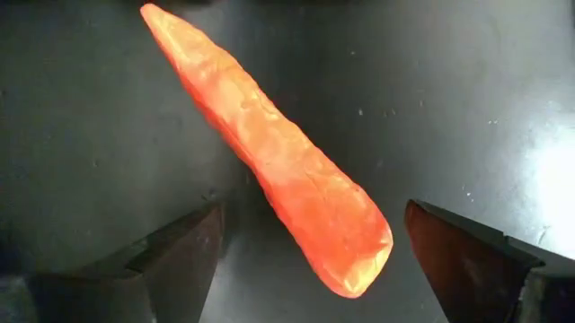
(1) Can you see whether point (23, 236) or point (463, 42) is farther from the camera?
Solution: point (463, 42)
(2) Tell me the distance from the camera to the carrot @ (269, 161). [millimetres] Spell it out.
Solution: one hundred fourteen millimetres
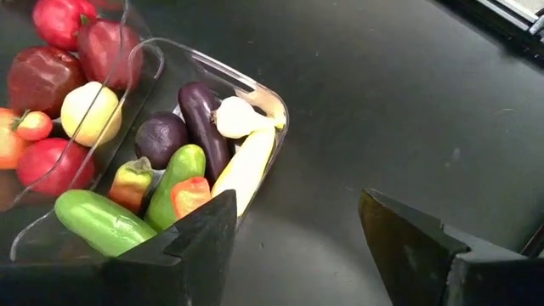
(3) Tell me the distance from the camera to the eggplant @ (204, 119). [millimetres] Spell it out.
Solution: three hundred fourteen millimetres
